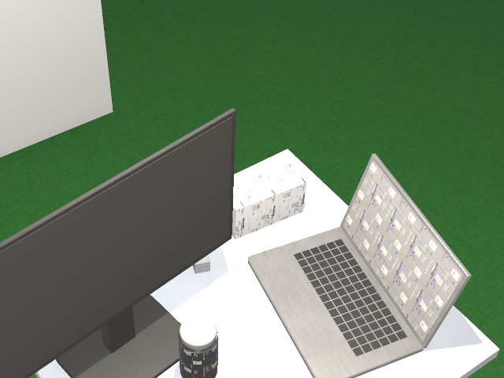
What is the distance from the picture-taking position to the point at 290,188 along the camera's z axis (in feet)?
5.601

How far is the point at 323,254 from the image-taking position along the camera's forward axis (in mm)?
1691

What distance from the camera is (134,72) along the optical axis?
10.816 ft

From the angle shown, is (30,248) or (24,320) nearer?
(30,248)

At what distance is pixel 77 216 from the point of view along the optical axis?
3.942 feet

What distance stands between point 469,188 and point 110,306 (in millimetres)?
1831

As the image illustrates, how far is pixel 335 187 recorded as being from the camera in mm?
2890

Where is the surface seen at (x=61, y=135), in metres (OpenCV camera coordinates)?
(-0.700, -0.198, 3.024)

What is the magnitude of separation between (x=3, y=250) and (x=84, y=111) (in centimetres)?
195.7

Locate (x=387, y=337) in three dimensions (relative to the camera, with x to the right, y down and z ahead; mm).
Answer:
(256, 281, 1556)

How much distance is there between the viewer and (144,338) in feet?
5.040

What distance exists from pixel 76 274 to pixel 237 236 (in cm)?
50.6

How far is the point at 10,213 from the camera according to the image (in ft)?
9.011

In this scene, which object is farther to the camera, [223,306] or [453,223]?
[453,223]

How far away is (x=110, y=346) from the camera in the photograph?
1492 millimetres

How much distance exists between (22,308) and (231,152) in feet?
1.402
